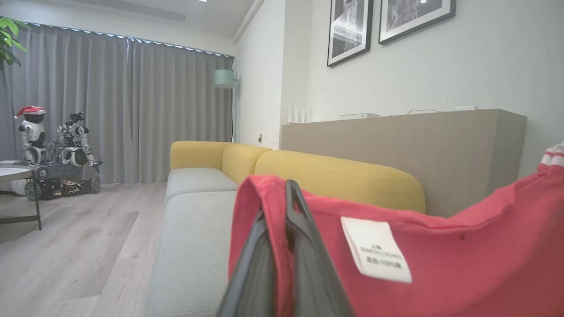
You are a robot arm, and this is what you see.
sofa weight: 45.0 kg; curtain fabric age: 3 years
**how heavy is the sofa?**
45.0 kg

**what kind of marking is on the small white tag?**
it has a few lines of dark printed text on it.

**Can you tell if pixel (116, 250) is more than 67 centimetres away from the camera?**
Yep

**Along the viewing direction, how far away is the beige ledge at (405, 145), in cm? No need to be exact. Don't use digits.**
Eighty-eight centimetres

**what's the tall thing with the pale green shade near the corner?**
a floor lamp

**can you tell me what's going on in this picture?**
a dark gripper is holding up a piece of red fabric in a living room with a yellow and grey sofa, grey curtains and a couple of robots in the background.

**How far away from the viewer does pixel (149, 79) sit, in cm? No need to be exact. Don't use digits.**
Three hundred sixteen centimetres

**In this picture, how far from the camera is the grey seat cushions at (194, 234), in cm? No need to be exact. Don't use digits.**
Eighty-seven centimetres

